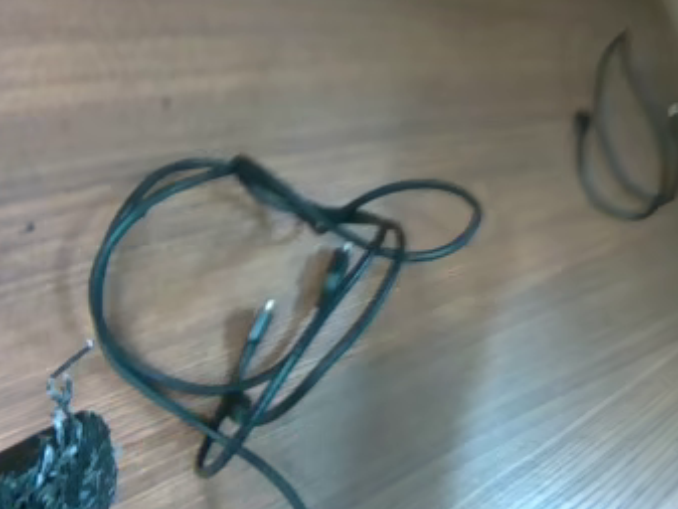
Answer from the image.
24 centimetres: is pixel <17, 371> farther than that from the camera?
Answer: yes
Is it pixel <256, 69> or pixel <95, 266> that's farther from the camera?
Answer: pixel <256, 69>
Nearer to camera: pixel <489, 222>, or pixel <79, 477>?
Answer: pixel <79, 477>
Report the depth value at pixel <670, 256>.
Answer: 65.5 centimetres
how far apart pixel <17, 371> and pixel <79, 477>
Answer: 29.0 centimetres
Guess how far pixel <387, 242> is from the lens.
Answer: 48.3 centimetres
